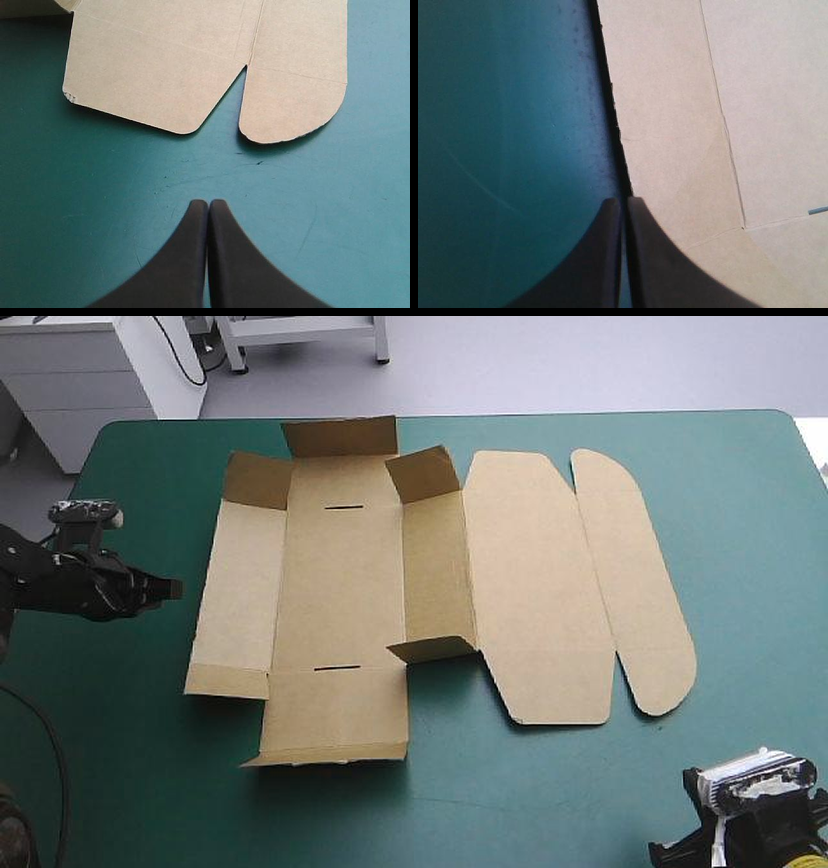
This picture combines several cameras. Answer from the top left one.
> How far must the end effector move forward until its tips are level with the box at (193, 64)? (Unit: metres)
0.221
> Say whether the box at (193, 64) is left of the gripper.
yes
